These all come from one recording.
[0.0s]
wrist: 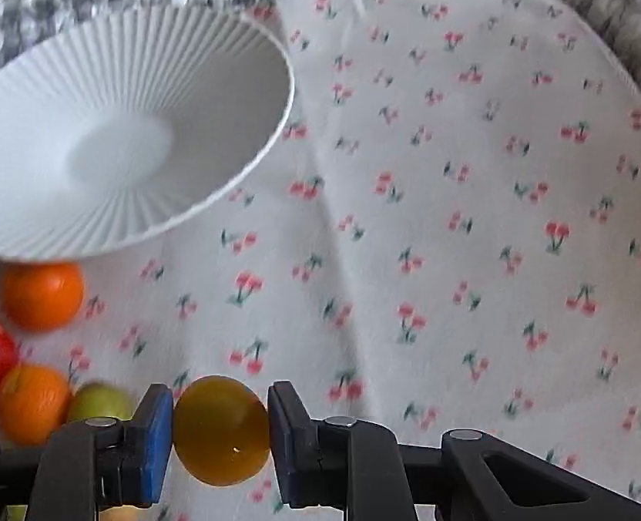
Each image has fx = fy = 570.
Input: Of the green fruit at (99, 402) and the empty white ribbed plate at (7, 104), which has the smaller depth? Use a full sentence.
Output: For the green fruit at (99, 402) versus the empty white ribbed plate at (7, 104), closer to the camera is the green fruit.
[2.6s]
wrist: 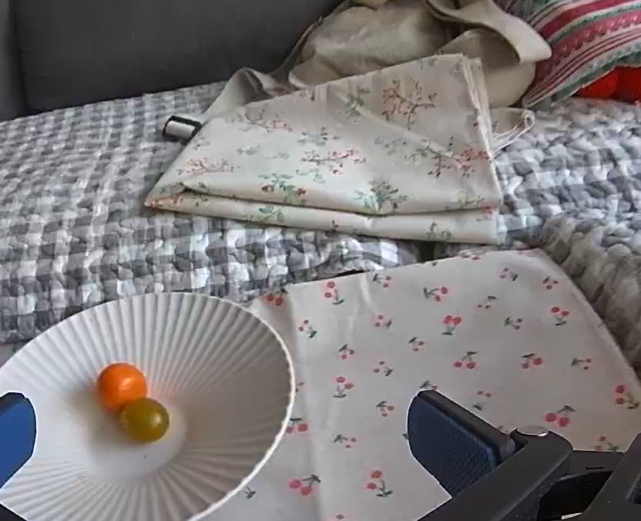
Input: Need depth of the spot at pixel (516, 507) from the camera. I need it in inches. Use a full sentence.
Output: The estimated depth of the spot at pixel (516, 507) from the camera is 2.8 inches.
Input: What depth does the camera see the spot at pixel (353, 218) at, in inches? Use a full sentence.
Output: The camera depth at the spot at pixel (353, 218) is 18.3 inches.
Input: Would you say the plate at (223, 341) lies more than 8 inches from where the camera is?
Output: Yes.
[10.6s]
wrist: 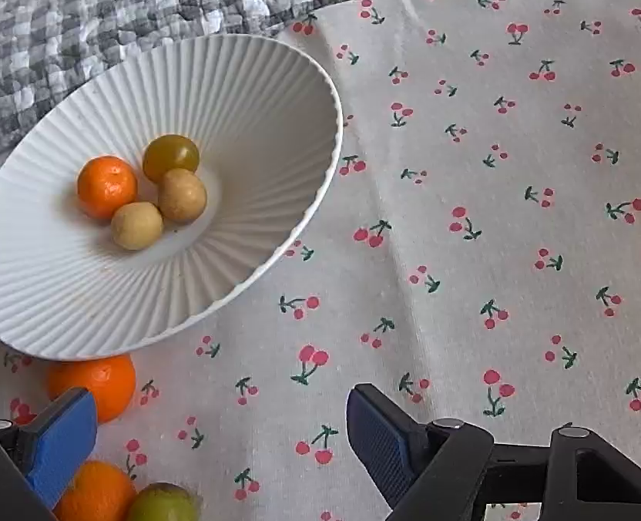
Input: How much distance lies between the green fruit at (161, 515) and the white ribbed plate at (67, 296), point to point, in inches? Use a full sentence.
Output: The direct distance between the green fruit at (161, 515) and the white ribbed plate at (67, 296) works out to 4.9 inches.
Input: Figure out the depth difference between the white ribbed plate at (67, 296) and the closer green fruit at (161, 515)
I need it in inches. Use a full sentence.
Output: Relative to the camera, the white ribbed plate at (67, 296) is deeper than the green fruit at (161, 515) by 2.8 inches.
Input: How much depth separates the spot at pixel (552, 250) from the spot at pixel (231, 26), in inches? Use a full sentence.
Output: The offset in depth of the spot at pixel (231, 26) relative to the spot at pixel (552, 250) is 4.8 inches.
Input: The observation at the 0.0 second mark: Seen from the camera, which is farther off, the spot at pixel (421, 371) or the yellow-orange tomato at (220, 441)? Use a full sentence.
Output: Of the spot at pixel (421, 371) and the yellow-orange tomato at (220, 441), the one farther from the camera is the spot at pixel (421, 371).
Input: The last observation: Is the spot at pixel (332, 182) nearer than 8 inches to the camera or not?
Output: No.
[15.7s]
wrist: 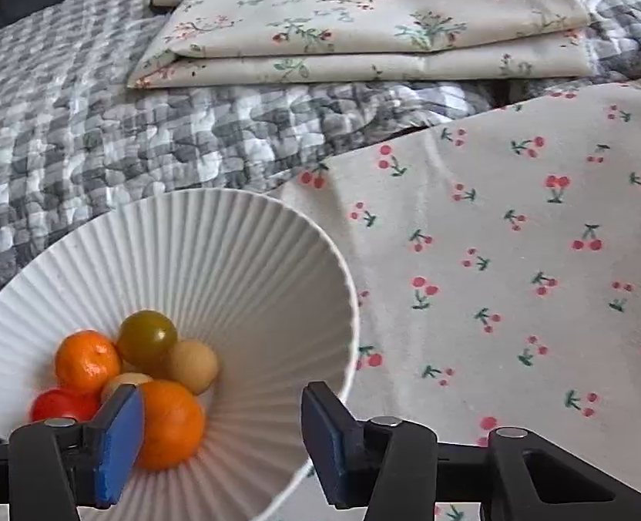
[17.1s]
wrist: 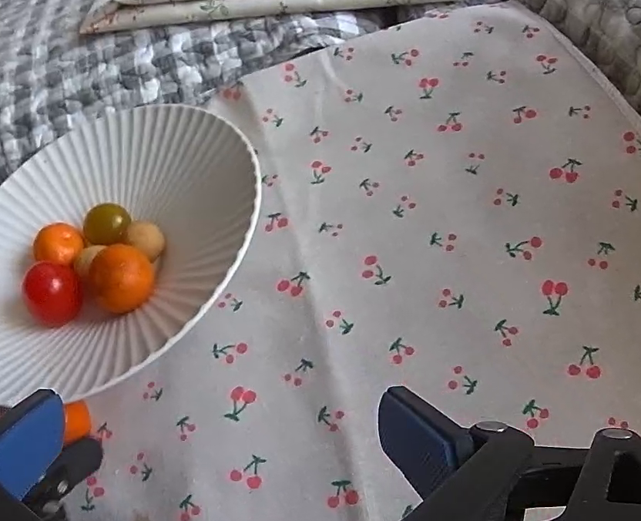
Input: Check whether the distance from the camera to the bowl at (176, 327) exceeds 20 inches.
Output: No.
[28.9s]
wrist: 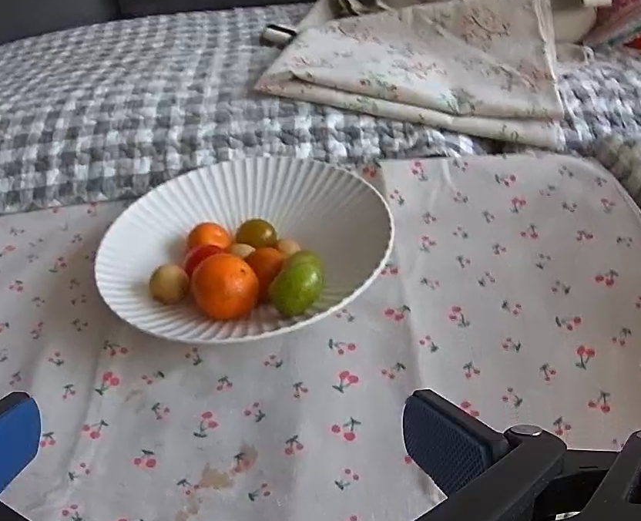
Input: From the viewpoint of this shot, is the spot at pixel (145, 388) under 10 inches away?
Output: No.
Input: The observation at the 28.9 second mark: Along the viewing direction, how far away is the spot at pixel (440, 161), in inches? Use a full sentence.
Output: The spot at pixel (440, 161) is at a depth of 19.4 inches.
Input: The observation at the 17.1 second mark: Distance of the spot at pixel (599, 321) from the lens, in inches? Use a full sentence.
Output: The depth of the spot at pixel (599, 321) is 9.3 inches.
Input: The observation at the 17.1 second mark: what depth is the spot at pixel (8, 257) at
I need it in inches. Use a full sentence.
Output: The range from the camera to the spot at pixel (8, 257) is 13.2 inches.
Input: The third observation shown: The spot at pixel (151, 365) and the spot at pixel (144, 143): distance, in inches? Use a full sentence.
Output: distance from the spot at pixel (151, 365) to the spot at pixel (144, 143) is roughly 5.6 inches
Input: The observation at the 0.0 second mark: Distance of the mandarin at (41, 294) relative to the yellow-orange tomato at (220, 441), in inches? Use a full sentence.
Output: The distance from the yellow-orange tomato at (220, 441) to the mandarin at (41, 294) is 6.3 inches.
